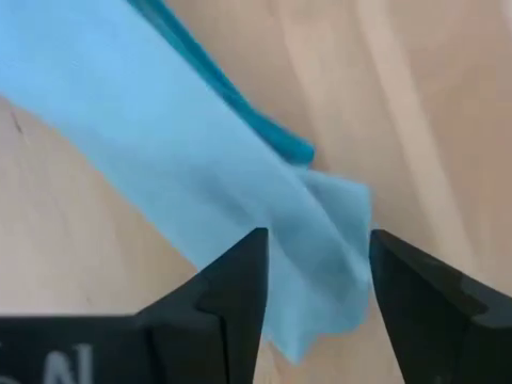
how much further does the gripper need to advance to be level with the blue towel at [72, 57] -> Around 42mm.
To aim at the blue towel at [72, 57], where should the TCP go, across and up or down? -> 93mm to the left / 59mm up.
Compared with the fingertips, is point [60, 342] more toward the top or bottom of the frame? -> Bottom.
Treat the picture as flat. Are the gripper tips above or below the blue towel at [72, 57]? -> Below.
